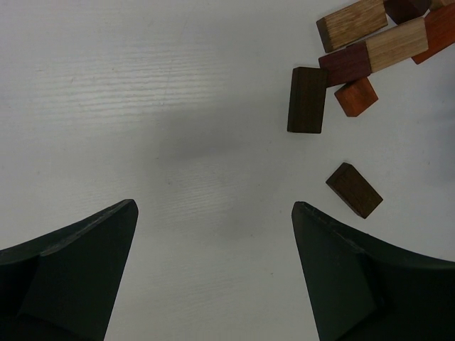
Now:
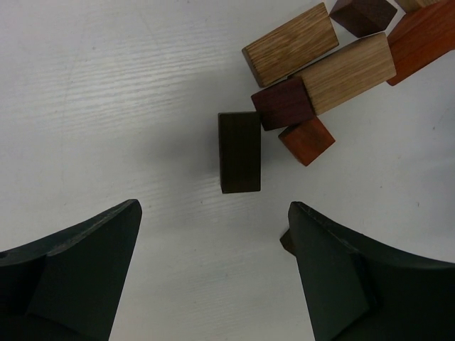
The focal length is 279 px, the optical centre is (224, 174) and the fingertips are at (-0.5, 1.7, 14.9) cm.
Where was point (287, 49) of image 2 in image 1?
[352, 23]
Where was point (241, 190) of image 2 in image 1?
[306, 131]
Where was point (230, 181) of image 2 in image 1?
[298, 123]
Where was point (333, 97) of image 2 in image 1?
[385, 60]
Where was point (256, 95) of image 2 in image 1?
[323, 57]
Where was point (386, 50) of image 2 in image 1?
[423, 30]
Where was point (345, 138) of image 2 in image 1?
[382, 100]
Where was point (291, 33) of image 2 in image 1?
[357, 11]
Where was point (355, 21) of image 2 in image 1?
[400, 8]
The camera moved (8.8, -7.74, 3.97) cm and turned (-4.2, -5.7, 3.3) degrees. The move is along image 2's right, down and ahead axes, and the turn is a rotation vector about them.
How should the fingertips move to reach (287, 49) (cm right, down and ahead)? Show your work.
Match in image 1: (352, 23)
Lens distortion: small
Without the rotation = (352, 23) rotated by (4.2, 5.7, -3.3) degrees = (384, -23)
Parallax in x = 384 - 287 = 97 px
Pixels from centre = 384 - 224 = 160 px
Depth = (focal length * move right - pixels from centre * move ahead) / parallax = (279 * 8.8 - 160 * 3.97) / 97 = (2455.2 - 635.2) / 97 = 1820 / 97 = 18.8 cm
Right of the camera ~ 4.3 cm
Down from the camera ~ -8.6 cm
Offset = (right, down, depth) - fingertips = (4.3, -8.6, 18.8) - (-0.5, 1.7, 14.9) = (4.8, -10.3, 3.9) cm
Between the fingers? no
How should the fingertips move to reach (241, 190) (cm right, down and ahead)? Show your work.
Match in image 1: (306, 131)
Lens distortion: small
Without the rotation = (306, 131) rotated by (4.2, 5.7, -3.3) degrees = (335, 102)
Parallax in x = 335 - 241 = 94 px
Pixels from centre = 335 - 224 = 111 px
Depth = (focal length * move right - pixels from centre * move ahead) / parallax = (279 * 8.8 - 111 * 3.97) / 94 = (2455.2 - 440.67) / 94 = 2014.53 / 94 = 21.4 cm
Right of the camera = (x - centre x) * depth / focal length = (241 - 224) * 21.4 / 279 = 1.3 cm
Down from the camera = (y - centre y) * depth / focal length = (190 - 174) * 21.4 / 279 = 1.2 cm
Offset = (right, down, depth) - fingertips = (1.3, 1.2, 21.4) - (-0.5, 1.7, 14.9) = (1.8, -0.5, 6.5) cm
Between the fingers? no
